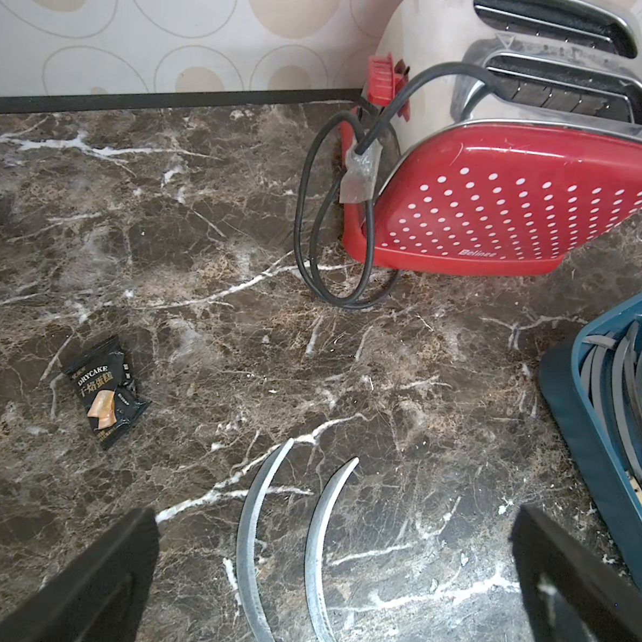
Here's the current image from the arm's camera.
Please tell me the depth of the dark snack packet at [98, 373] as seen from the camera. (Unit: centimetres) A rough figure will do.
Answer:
Approx. 31 centimetres
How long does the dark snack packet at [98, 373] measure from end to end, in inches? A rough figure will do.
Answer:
Approx. 3 inches
